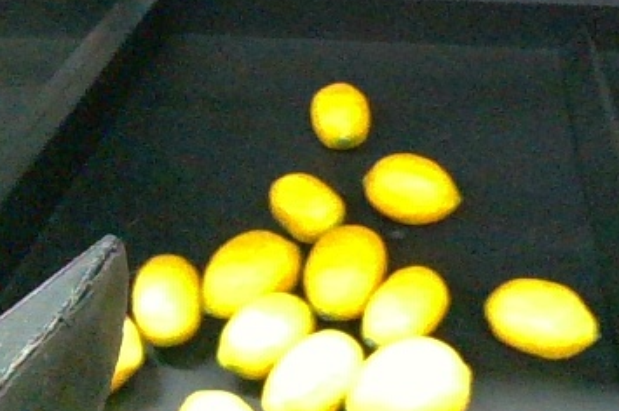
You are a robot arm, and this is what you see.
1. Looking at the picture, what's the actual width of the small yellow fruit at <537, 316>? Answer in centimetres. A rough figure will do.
6 cm
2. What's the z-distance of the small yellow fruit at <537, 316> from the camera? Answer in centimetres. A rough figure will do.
52 cm
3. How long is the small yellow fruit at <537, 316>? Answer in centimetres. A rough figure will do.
9 cm
